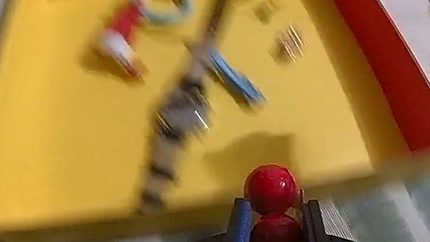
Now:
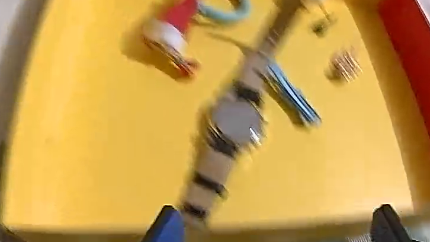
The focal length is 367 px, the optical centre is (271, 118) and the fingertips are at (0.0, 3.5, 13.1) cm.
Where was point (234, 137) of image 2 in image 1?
[182, 127]
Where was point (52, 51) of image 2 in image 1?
[13, 77]
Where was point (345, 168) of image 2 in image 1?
[297, 140]
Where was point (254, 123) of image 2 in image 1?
[201, 112]
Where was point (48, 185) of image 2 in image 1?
[22, 193]
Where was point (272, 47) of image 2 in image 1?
[214, 38]
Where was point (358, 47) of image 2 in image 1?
[303, 25]
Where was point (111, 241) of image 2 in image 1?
[81, 232]
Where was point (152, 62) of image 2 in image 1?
[106, 70]
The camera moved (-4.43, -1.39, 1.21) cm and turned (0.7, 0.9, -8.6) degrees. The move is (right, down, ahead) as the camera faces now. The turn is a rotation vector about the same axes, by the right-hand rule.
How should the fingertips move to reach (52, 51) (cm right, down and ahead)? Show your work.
Same point in image 1: (13, 77)
Lens distortion: too large to triangulate
Estimated depth ≈ 21.3 cm
Right of the camera ≈ -14.8 cm
Down from the camera ≈ -4.5 cm
Offset = (right, down, depth) - fingertips = (-14.8, -4.5, 21.3) - (0.0, 3.5, 13.1) = (-14.8, -8.0, 8.2) cm
Would closing now pinch that exact spot? no
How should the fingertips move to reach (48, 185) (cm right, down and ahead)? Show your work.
Same point in image 1: (22, 193)
Lens distortion: too large to triangulate
Estimated depth ≈ 19.6 cm
Right of the camera ≈ -13.9 cm
Down from the camera ≈ 4.2 cm
Offset = (right, down, depth) - fingertips = (-13.9, 4.2, 19.6) - (0.0, 3.5, 13.1) = (-13.9, 0.7, 6.5) cm
Would closing now pinch that exact spot? no
